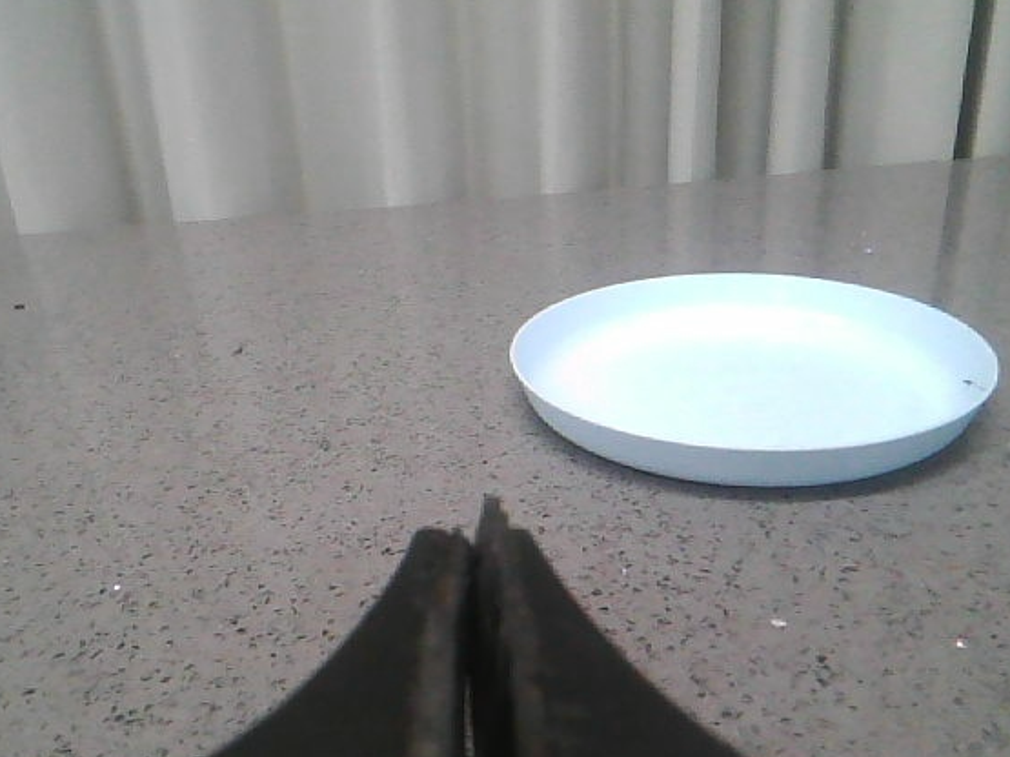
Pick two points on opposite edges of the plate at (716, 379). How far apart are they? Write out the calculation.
Actual size ≈ 17.4 cm
Opposite edges: (519, 379), (996, 379)
Apparent size = 996 - 519 = 477 px
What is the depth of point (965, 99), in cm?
76.6
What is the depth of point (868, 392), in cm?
35.7
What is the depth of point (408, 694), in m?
0.08
